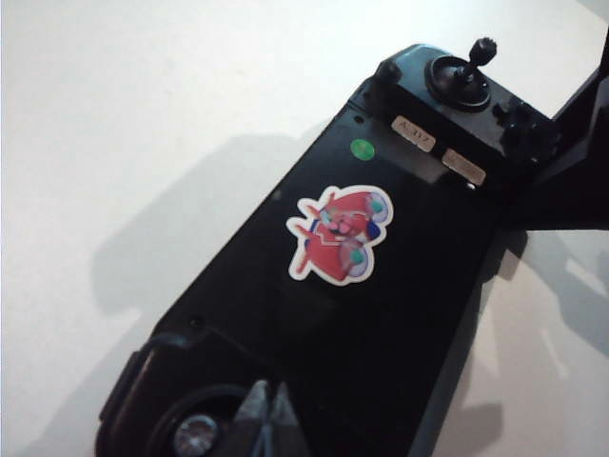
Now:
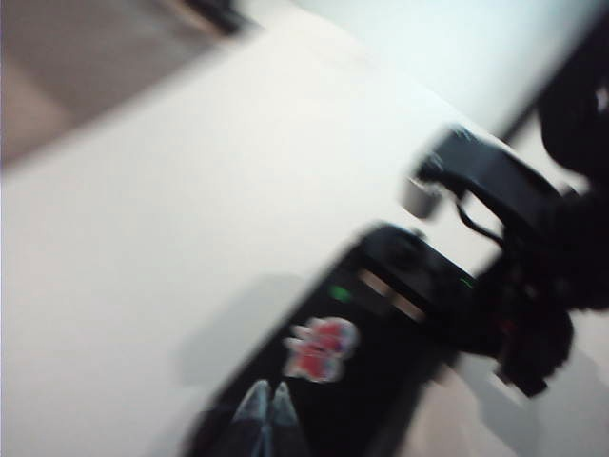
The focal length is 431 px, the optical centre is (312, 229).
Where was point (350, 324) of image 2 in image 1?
[384, 194]
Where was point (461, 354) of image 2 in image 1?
[530, 234]
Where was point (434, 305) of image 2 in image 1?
[508, 158]
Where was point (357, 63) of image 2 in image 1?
out of view
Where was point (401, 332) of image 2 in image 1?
[461, 203]
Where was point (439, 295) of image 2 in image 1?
[513, 144]
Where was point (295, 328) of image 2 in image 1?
[299, 204]
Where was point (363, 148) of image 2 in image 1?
out of view
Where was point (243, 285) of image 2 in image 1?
[204, 152]
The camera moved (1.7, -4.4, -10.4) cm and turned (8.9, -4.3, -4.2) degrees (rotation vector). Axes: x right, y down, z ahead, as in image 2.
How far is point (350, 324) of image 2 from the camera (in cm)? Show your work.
Match in image 1: (384, 194)
Lens distortion: small
With the camera's turn undone = (384, 194) rotated by (-8.9, 4.3, 4.2) degrees = (418, 268)
Disparity in x = 418 − 350 = 68 px
Pixels from centre = 418 − 312 = 106 px
Depth = (focal length × move right − pixels from centre × move ahead) ÷ disparity = (431 × 1.7 − 106 × (-10.4)) ÷ 68 = (732.7 − (-1102.4)) ÷ 68 = 1835.1 ÷ 68 = 27.0 cm
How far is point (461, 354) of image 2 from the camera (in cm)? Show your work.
Match in image 1: (530, 234)
Lens distortion: small
With the camera's turn undone = (530, 234) rotated by (-8.9, 4.3, 4.2) degrees = (573, 322)
Disparity in x = 573 − 461 = 112 px
Pixels from centre = 573 − 312 = 261 px
Depth = (focal length × move right − pixels from centre × move ahead) ÷ disparity = (431 × 1.7 − 261 × (-10.4)) ÷ 112 = (732.7 − (-2714.4)) ÷ 112 = 3447.1 ÷ 112 = 30.8 cm
